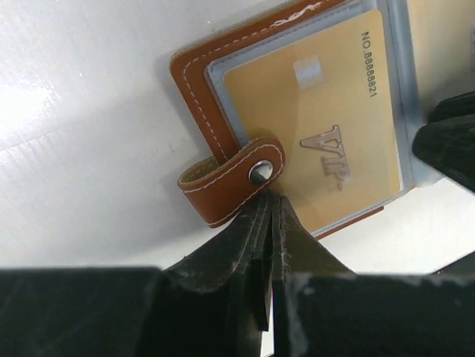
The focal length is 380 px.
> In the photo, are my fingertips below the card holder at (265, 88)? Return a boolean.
True.
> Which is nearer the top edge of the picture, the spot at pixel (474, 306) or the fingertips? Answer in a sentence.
The fingertips are closer to the top edge than the spot at pixel (474, 306).
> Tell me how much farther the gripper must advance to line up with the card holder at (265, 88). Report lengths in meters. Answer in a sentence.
Measured along the approach axis, the fingertips are short of the card holder at (265, 88) by 0.01 metres.
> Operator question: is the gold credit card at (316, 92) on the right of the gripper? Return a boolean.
true
